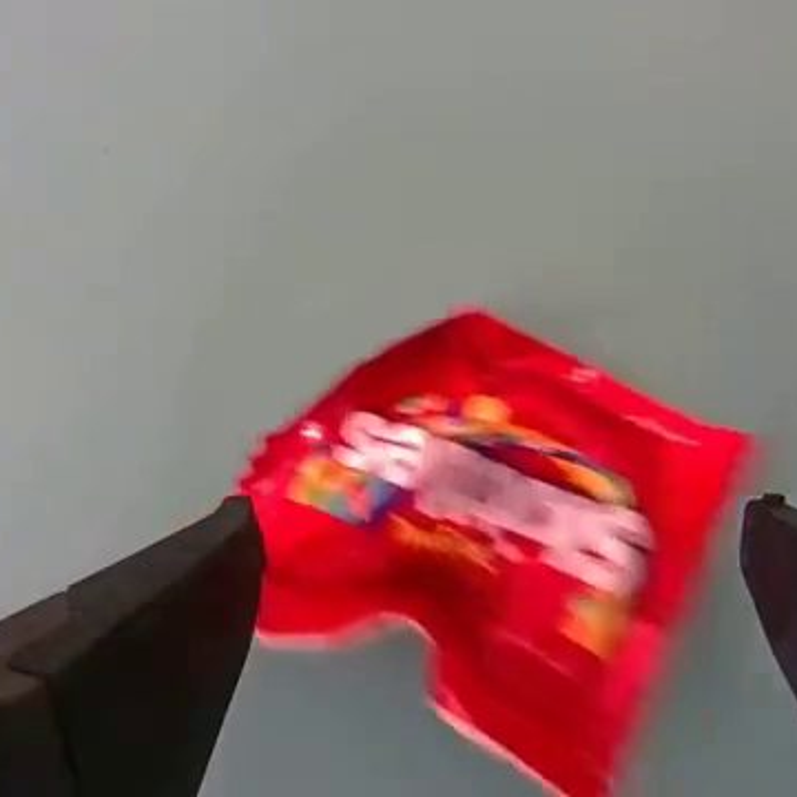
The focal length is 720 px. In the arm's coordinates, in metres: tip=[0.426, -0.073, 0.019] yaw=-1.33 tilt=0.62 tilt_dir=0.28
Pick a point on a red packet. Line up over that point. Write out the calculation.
Red packet: pixel (490, 521)
Going straight down, the gripper lands at: (504, 538)
Offset right in the image ≈ -0.002 m
Offset up in the image ≈ 0.003 m
Image right, in the arm's axes = (cos(yaw), sin(yaw)) = (cos(-1.33), sin(-1.33)) = (0.238, -0.971)
Image up, in the arm's axes = (-sin(yaw), cos(yaw)) = (0.971, 0.238)
Move = offset right · image right + offset up · image up = -0.002 · (0.238, -0.971) + 0.003 · (0.971, 0.238) = (0.002, 0.003) m
Goal = tip + move = (0.426, -0.073) + (0.002, 0.003) = (0.428, -0.070) m
Distance to move = √(0.002² + 0.003²) = 0.004 m
Lined up before moving (within 0.02 m)? 0.004 < 0.02, so yes
